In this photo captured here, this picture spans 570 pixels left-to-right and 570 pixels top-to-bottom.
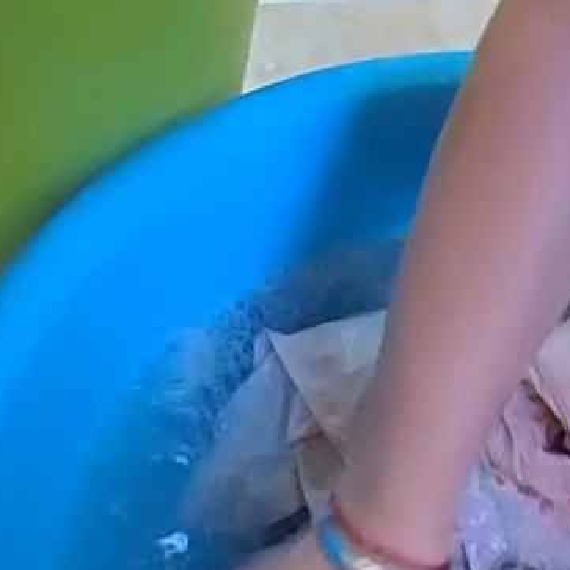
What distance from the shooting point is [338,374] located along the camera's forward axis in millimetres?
418

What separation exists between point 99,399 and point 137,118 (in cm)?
13.2

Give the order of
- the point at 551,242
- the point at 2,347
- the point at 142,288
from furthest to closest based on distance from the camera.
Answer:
the point at 142,288, the point at 2,347, the point at 551,242

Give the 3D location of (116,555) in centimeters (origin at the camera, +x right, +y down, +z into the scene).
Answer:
(-7.6, 12.1, 41.0)

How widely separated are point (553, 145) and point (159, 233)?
0.603 feet

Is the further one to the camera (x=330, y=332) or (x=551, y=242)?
(x=330, y=332)

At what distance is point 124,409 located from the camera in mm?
418

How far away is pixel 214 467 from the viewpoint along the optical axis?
1.421 ft

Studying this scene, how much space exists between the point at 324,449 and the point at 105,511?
0.10 meters

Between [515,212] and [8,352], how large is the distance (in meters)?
0.21

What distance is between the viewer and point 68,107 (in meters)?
0.39

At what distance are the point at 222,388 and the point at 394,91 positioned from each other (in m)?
0.17

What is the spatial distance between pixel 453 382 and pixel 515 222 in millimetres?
62

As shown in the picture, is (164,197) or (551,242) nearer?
(551,242)

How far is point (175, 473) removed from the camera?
42.7 centimetres

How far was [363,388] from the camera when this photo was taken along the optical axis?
41.5cm

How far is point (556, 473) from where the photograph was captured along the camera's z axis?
0.41 metres

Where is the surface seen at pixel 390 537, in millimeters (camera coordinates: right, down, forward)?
(38, 90, 329)

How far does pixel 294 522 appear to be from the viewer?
430 millimetres

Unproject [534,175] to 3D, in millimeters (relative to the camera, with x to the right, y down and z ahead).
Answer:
(83, -37, 294)

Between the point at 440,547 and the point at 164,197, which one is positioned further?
the point at 164,197

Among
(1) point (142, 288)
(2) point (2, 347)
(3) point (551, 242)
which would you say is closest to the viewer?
(3) point (551, 242)

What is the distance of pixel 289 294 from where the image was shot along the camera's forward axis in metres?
0.47
